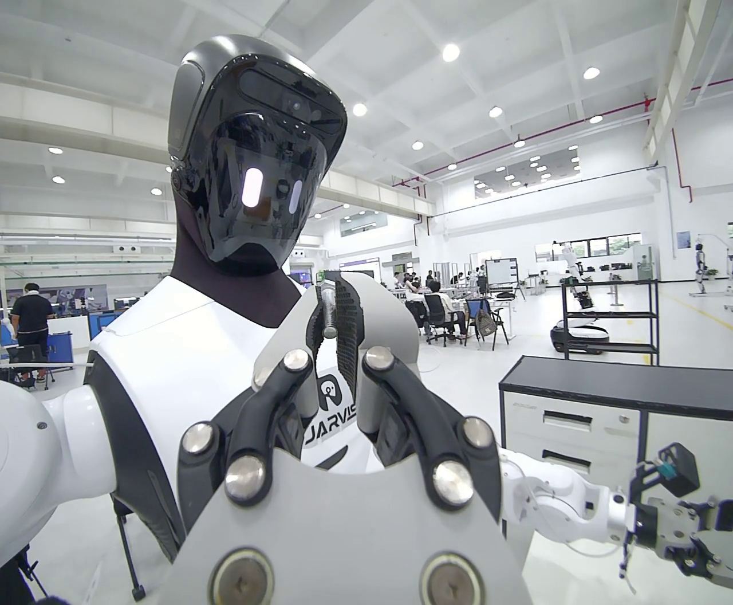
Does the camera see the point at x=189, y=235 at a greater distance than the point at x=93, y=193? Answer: nope
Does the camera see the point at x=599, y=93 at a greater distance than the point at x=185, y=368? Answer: yep
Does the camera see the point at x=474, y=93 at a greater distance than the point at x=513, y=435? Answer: yep
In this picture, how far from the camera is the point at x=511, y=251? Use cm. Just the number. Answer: 634
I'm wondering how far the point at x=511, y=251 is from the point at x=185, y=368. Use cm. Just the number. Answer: 734
